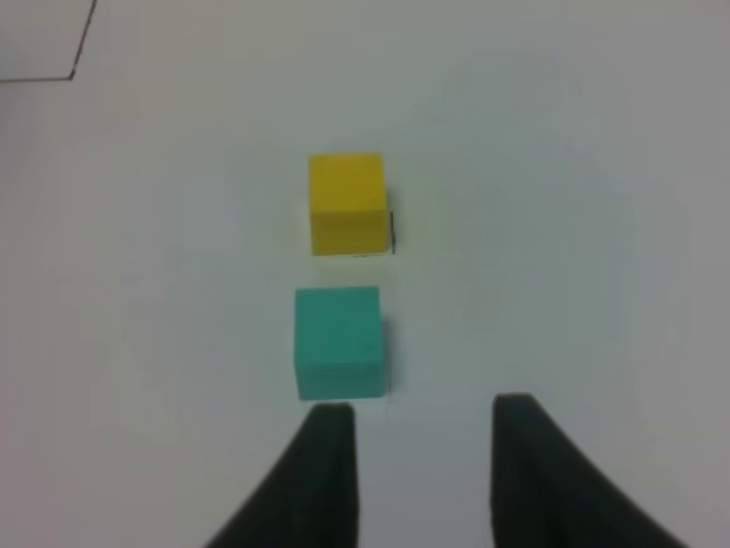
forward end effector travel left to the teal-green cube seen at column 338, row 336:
21.5 cm
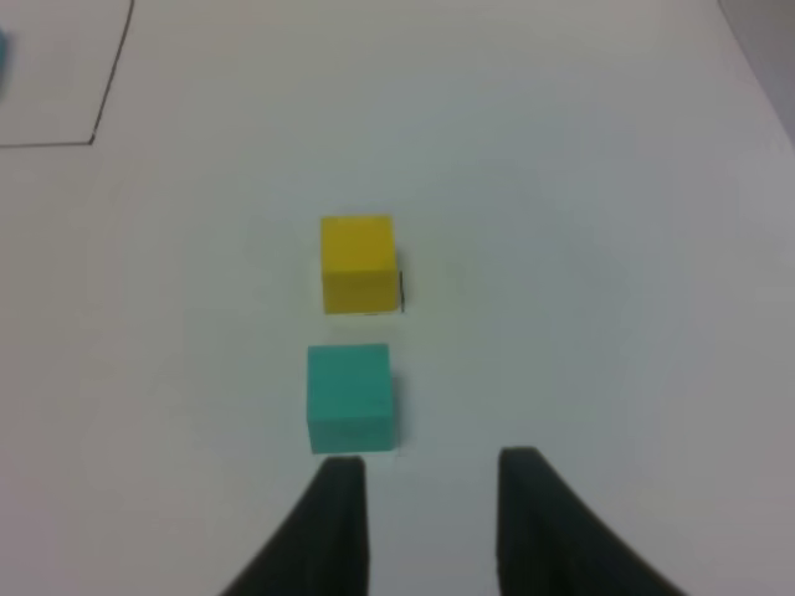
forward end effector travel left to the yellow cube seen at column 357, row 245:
29.3 cm
